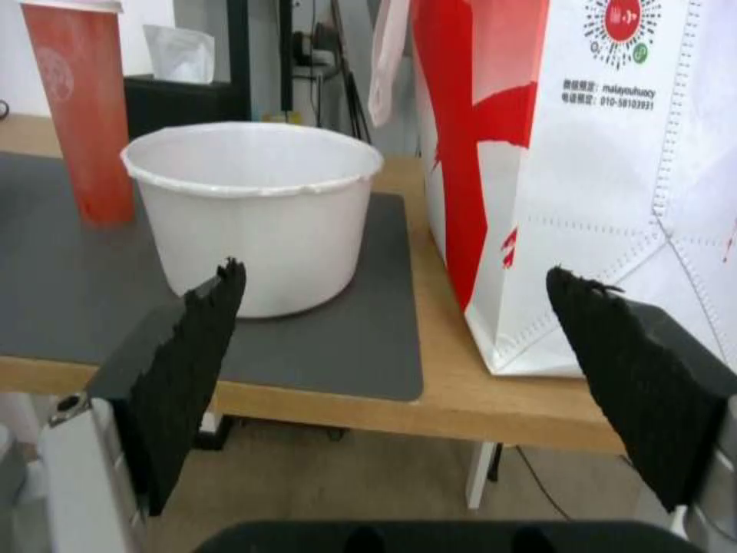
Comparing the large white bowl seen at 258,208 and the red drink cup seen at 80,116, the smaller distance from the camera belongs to the large white bowl.
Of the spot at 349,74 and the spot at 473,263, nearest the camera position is the spot at 473,263.
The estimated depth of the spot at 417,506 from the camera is 111.7cm.
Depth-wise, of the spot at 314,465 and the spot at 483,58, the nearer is the spot at 483,58.
